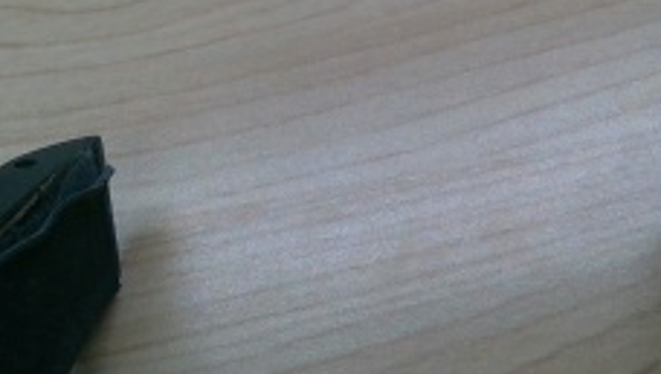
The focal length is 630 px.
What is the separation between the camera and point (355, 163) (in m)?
0.11

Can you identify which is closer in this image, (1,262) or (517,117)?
(1,262)

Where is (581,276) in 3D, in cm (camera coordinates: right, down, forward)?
(4.0, 1.4, 9.8)

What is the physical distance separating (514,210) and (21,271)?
0.235ft

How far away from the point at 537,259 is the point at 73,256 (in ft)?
0.22

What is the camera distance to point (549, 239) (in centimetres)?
10.0

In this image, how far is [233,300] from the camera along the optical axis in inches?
3.94

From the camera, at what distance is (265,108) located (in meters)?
0.11

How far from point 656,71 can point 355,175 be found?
0.06 meters

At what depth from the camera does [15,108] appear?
114mm

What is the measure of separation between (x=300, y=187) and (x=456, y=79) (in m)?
0.03

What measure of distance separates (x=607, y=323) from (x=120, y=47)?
0.315 ft

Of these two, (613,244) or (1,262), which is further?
(613,244)

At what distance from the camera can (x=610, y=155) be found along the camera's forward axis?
0.10 m

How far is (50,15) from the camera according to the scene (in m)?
0.12

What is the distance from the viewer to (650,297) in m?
0.10

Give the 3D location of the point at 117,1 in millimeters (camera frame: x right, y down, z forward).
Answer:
(-41, -36, 120)

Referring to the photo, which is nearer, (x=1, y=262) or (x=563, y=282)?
(x=1, y=262)

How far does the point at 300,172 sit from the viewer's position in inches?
4.20

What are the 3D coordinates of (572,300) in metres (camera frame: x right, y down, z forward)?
(0.038, 0.017, 0.097)
